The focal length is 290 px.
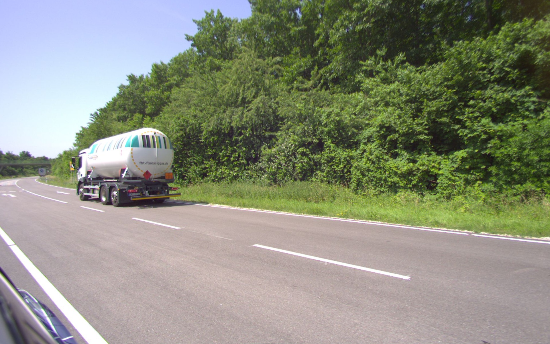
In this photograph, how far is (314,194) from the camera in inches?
510

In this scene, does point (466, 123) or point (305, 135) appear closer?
point (466, 123)

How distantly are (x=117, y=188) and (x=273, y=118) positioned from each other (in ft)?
34.3

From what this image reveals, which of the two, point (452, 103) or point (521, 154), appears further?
point (452, 103)

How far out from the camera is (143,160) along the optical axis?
1165 centimetres

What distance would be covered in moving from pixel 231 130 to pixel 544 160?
16768 mm

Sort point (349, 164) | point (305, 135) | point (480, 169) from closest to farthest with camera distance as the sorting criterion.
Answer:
1. point (480, 169)
2. point (349, 164)
3. point (305, 135)

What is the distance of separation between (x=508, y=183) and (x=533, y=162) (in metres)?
0.98

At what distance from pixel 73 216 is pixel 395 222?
11.6 metres

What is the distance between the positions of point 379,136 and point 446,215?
5620mm

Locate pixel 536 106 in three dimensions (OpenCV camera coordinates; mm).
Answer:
(8683, -2052, 9343)

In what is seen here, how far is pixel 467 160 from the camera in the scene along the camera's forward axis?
10.9m

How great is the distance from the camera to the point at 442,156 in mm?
12078

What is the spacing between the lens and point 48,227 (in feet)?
28.3

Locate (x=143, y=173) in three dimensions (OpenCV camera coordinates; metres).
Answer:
(-5.32, 0.12, 11.99)

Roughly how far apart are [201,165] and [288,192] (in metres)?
11.2

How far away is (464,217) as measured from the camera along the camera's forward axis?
8.52 metres

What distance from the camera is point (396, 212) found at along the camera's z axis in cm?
953

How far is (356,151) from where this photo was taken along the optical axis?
49.1 ft

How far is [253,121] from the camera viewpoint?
19.9m

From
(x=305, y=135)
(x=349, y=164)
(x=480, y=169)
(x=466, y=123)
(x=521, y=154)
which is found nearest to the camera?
(x=521, y=154)

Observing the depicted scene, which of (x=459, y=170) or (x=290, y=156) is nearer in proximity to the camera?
(x=459, y=170)

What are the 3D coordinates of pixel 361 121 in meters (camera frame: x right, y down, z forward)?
(4.80, -2.58, 15.19)
